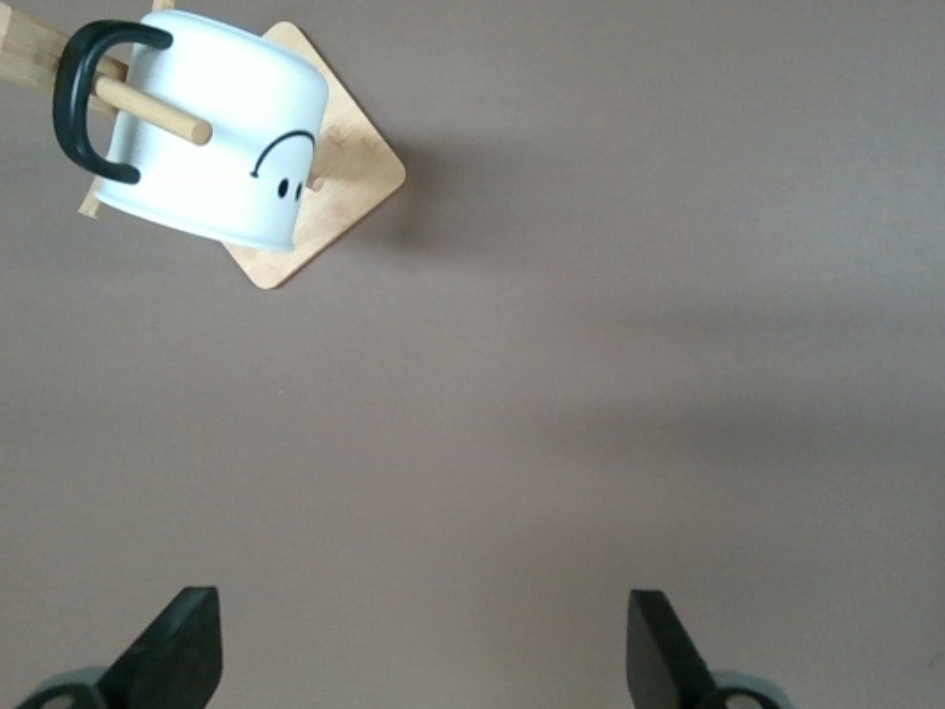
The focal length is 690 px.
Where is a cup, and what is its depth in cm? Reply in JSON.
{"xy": [231, 188], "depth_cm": 29.7}
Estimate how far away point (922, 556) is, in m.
0.60
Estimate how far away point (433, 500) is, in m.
0.62
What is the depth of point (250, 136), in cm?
29.4
